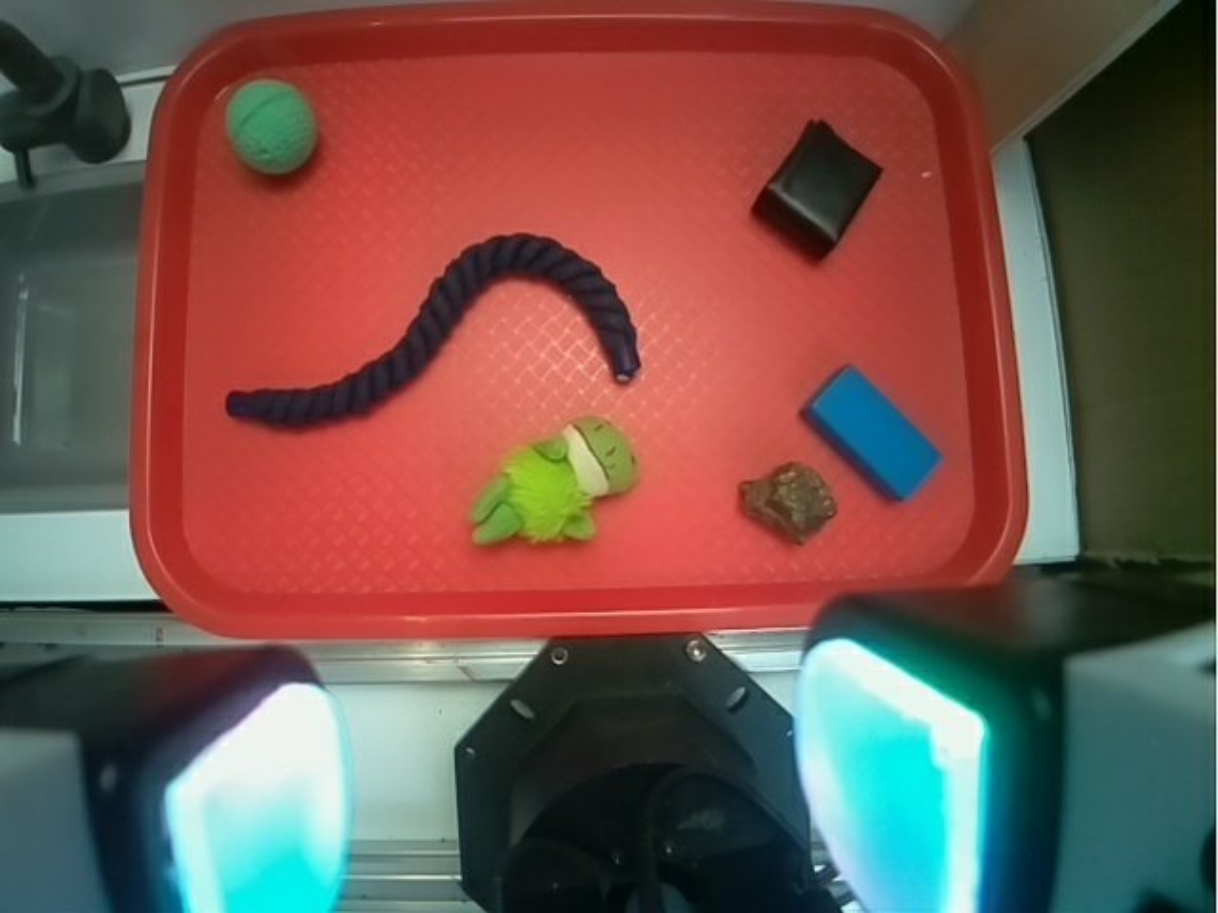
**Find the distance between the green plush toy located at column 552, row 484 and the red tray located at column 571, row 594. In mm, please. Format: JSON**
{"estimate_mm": 55}

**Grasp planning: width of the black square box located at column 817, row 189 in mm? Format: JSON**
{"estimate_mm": 39}

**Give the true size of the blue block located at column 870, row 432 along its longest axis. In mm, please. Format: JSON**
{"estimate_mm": 62}

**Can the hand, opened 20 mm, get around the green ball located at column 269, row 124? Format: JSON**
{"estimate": false}

